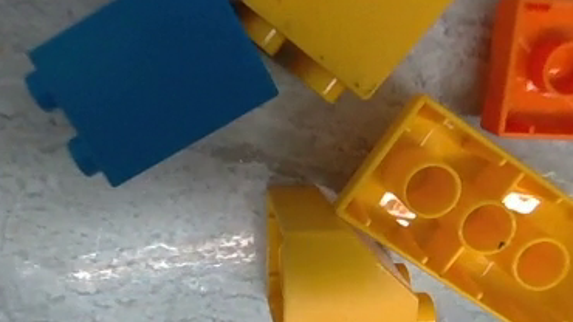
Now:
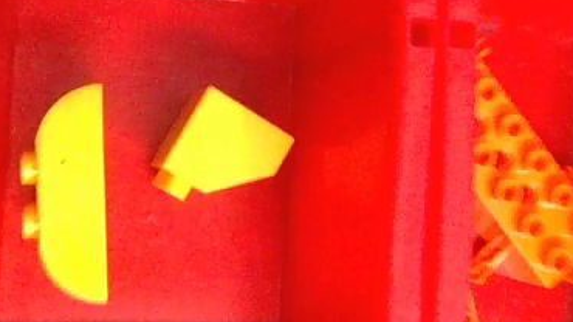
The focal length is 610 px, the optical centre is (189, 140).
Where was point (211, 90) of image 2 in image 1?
out of view
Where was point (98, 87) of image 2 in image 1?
out of view
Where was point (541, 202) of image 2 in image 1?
out of view
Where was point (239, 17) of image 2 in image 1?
out of view
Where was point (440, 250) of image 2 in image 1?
out of view
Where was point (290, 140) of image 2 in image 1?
out of view
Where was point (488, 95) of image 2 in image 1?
out of view
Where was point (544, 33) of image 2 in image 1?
out of view
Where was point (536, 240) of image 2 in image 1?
out of view
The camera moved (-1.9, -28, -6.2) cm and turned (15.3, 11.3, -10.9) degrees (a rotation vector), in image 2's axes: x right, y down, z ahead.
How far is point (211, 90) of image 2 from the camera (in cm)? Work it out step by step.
In image 1: out of view, so can't triangulate
Estimated depth ≈ 18.3 cm
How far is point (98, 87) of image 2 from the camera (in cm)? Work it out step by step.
In image 1: out of view, so can't triangulate
Estimated depth ≈ 17.7 cm
